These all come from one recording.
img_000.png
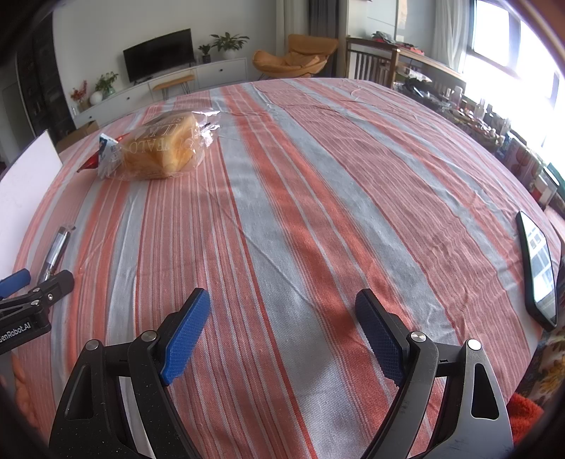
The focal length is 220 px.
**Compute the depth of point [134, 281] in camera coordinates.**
12.3 centimeters.

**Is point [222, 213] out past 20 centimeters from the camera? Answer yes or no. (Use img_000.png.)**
No.

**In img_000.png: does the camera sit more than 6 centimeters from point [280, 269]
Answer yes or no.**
Yes.

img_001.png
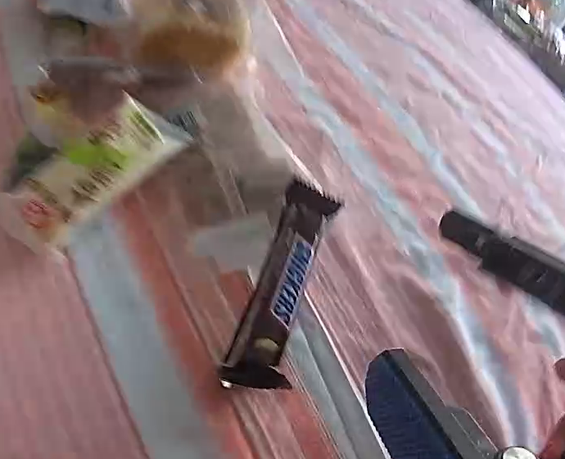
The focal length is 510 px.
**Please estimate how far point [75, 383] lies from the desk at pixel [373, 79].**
35.1 centimeters.

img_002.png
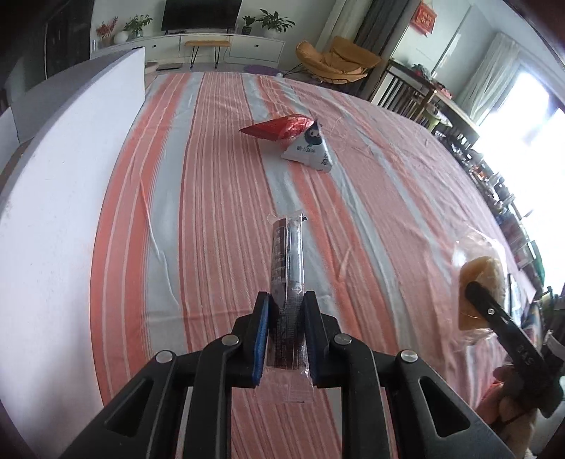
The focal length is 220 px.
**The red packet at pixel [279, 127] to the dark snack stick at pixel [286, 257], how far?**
15.9 centimeters.

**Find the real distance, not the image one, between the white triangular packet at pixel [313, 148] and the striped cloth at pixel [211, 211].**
12.6 centimeters.

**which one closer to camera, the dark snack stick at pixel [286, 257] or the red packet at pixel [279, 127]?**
The dark snack stick.

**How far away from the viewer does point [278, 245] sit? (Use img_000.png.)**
14.1 centimeters.

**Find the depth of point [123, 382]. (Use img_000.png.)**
7.9 centimeters.

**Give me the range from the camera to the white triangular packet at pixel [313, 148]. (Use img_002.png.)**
21.6 centimeters.

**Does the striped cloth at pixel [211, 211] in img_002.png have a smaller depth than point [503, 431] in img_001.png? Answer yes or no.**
Yes.

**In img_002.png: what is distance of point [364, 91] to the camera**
191.3 centimeters.

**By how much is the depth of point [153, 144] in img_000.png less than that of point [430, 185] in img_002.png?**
15.8 centimeters.

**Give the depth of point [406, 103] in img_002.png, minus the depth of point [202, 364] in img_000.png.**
140.0 centimeters.

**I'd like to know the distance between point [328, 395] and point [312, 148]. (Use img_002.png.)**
22.5 centimeters.

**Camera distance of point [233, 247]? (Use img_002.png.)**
15.6 centimeters.

